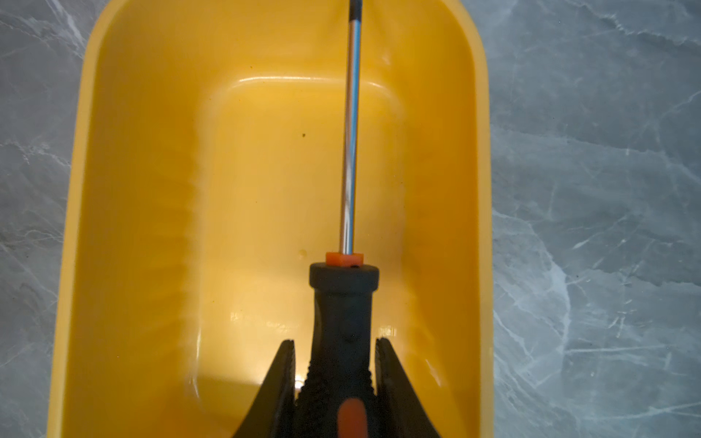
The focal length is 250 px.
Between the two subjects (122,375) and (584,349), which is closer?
(122,375)

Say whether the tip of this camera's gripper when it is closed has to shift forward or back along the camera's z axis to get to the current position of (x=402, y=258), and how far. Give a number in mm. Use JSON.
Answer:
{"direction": "forward", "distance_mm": 61}

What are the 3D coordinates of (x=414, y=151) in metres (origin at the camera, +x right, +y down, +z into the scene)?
(0.043, -0.036, 0.152)

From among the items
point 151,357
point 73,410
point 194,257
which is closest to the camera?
point 73,410

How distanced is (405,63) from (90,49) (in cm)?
14.4

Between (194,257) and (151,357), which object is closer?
(151,357)

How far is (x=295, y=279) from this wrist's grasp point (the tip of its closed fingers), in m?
0.07

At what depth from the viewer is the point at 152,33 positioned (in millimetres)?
115

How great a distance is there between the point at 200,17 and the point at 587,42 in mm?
244

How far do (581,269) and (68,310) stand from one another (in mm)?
268

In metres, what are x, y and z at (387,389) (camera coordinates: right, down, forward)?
(0.013, 0.048, 0.072)

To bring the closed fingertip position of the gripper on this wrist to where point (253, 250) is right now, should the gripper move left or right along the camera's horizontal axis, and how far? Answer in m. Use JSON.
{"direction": "left", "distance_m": 0.057}

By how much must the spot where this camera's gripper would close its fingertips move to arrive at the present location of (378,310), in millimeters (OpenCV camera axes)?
(23, 7, 61)

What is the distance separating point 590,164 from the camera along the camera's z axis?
164 millimetres

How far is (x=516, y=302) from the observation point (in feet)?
0.52

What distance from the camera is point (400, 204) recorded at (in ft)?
0.52

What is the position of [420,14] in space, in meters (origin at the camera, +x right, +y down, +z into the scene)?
(0.034, -0.083, 0.110)

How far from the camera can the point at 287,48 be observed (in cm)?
14.5

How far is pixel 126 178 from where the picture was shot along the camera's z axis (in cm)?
11.4

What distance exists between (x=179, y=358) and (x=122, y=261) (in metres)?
0.07

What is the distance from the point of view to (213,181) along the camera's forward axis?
0.16 meters

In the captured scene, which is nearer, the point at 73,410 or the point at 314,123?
the point at 73,410

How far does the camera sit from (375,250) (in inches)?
6.18

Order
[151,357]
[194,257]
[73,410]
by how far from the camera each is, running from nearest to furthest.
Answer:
[73,410] → [151,357] → [194,257]

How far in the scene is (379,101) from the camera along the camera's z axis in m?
0.16

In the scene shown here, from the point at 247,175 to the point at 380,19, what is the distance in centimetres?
11.2

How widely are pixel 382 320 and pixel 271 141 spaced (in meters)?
0.13
